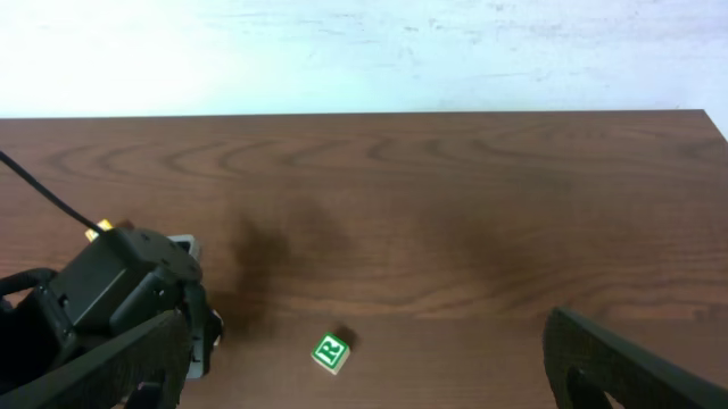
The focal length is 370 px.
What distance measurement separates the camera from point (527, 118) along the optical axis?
2.024 feet

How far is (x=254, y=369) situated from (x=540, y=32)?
23.78 inches

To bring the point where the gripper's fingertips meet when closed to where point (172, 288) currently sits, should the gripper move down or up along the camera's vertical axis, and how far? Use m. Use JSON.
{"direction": "down", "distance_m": 0.021}

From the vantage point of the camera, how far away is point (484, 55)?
57.8 cm

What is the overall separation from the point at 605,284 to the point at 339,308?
329 mm

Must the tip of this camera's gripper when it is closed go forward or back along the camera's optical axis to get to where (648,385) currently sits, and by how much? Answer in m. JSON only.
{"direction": "back", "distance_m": 0.034}

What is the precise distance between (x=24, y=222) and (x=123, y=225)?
0.506 feet

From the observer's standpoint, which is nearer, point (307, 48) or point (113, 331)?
point (113, 331)

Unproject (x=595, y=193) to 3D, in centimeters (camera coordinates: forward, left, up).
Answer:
(52.7, -33.8, 1.3)

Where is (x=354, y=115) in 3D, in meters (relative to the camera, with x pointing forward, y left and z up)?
(0.638, 0.011, 0.151)

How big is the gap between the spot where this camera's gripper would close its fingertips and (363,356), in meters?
0.352

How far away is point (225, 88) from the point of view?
24.96 inches

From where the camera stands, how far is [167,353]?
87 millimetres

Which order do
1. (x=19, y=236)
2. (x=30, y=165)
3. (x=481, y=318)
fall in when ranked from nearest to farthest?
(x=481, y=318)
(x=19, y=236)
(x=30, y=165)

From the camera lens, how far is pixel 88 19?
55.1cm

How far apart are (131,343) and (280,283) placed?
0.406m

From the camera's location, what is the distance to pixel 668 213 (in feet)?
1.656

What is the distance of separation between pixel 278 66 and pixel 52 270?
45.8cm

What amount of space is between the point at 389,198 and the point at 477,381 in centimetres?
25.8

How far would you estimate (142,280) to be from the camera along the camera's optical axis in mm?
229

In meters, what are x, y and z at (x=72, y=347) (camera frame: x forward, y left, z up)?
(0.208, 0.164, -0.082)

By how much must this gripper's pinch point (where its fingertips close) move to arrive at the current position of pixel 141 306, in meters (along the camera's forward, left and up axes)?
(0.137, 0.138, -0.031)

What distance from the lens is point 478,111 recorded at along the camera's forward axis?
0.661 metres

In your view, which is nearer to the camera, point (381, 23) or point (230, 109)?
point (381, 23)

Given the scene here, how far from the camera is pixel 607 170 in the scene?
1.803ft

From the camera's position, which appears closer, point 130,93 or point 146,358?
point 146,358

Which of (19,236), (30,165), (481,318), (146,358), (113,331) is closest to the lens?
(146,358)
